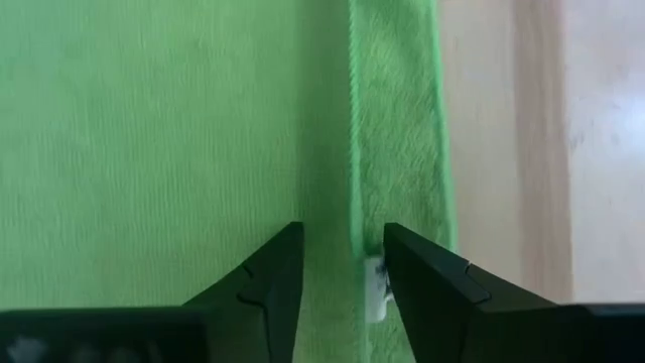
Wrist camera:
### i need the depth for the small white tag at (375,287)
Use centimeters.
About 11.1 cm

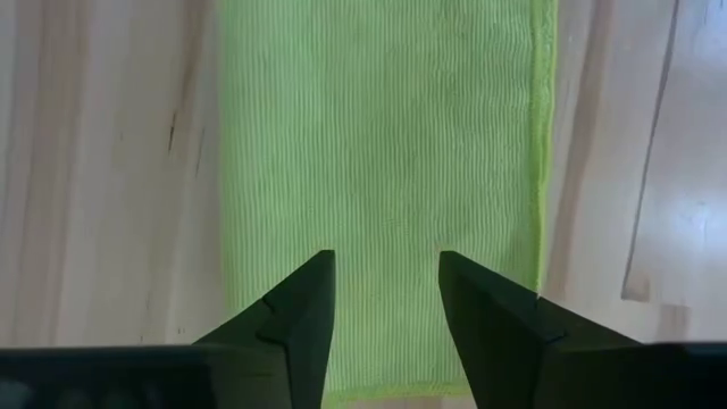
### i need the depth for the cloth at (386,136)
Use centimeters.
About 17.1 cm

